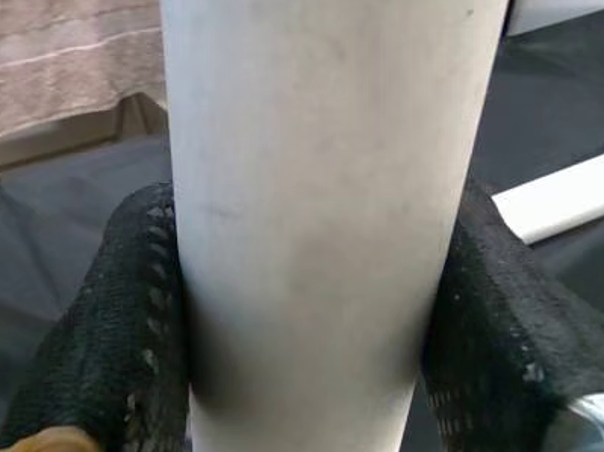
Q1. Work out how far point column 200, row 85 is from the camera's viewpoint.
A1. approximately 60 mm

Q2. What distance is there between point column 96, row 185 and point column 200, row 85?
A2. approximately 330 mm

Q3. Between point column 23, row 209 and point column 326, row 433, which is at greater depth?
A3. point column 23, row 209

Q4. Depth of point column 252, row 351 from the viewer?
A4. approximately 73 mm

Q5. How far does point column 326, row 433 sit from point column 252, row 351?
A5. approximately 16 mm

Q6. Please tell me the depth of point column 220, row 210 as seen from the camera.
A6. approximately 65 mm

Q7. distance from camera to point column 96, row 185?
A7. approximately 369 mm

Q8. the depth at point column 258, row 398?
A8. approximately 78 mm

